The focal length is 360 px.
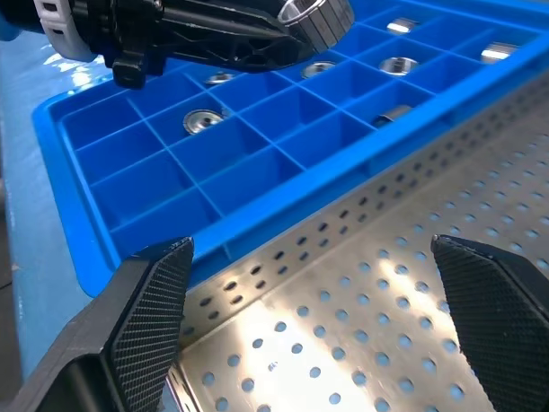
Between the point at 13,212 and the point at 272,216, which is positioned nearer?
the point at 272,216

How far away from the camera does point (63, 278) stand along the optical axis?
23.5 cm

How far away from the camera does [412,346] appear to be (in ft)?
0.60

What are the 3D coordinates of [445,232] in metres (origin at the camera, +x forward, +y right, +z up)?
(0.223, 0.107, -0.017)

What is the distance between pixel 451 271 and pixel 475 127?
0.19 meters

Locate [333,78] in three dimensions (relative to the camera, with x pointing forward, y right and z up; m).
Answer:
(0.300, 0.050, 0.107)

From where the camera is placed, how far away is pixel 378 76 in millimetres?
285

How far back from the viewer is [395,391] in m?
0.17

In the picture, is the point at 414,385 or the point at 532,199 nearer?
the point at 414,385

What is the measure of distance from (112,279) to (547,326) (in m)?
0.08

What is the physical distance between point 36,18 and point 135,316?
0.16 metres

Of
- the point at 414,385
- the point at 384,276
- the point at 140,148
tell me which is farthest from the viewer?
the point at 140,148

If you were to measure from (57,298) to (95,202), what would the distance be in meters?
0.07

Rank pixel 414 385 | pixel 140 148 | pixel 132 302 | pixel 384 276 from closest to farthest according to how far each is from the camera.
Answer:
pixel 132 302 < pixel 414 385 < pixel 384 276 < pixel 140 148

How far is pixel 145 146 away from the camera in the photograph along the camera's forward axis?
0.907ft

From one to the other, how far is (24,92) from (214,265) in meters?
0.42

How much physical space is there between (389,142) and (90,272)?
0.17 metres

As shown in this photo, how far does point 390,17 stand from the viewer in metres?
0.36

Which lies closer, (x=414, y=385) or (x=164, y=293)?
(x=164, y=293)

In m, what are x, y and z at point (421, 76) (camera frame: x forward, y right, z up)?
(0.285, 0.118, 0.104)

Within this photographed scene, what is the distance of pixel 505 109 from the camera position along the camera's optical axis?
0.26 meters

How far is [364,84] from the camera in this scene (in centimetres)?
29.9

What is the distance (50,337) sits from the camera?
209 mm
